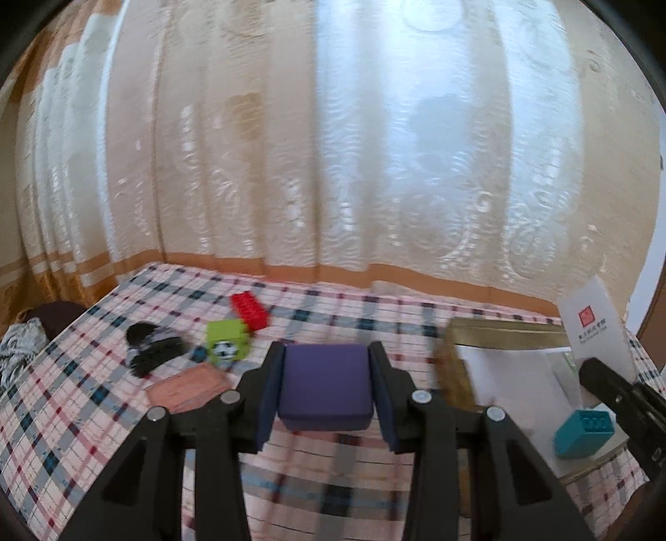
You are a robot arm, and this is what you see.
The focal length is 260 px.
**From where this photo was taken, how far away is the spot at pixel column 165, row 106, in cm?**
28.2 centimetres.

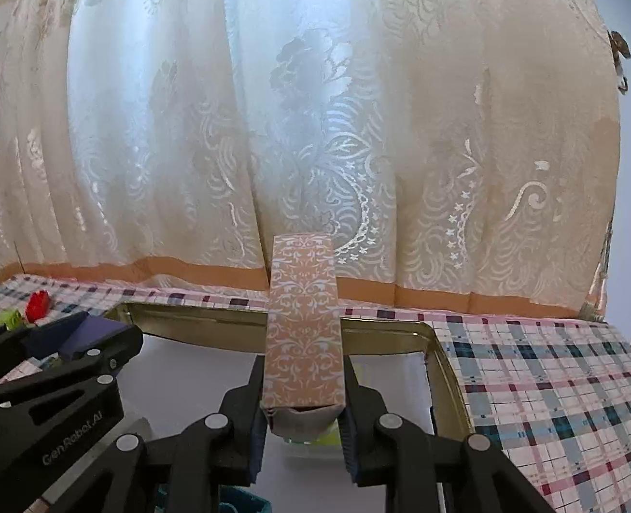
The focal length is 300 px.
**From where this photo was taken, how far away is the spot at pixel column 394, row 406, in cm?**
19.3 centimetres.

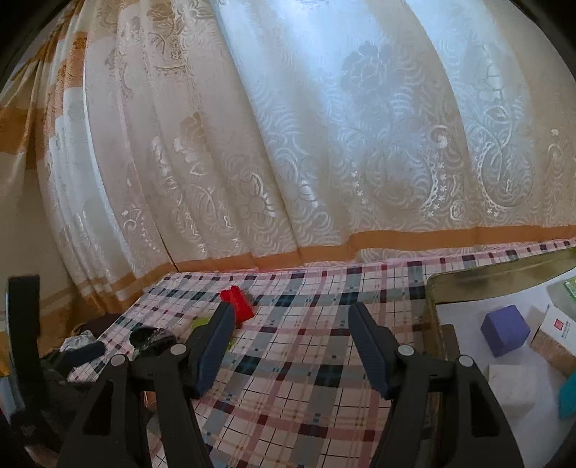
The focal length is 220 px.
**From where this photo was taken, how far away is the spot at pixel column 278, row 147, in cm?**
25.8 centimetres.

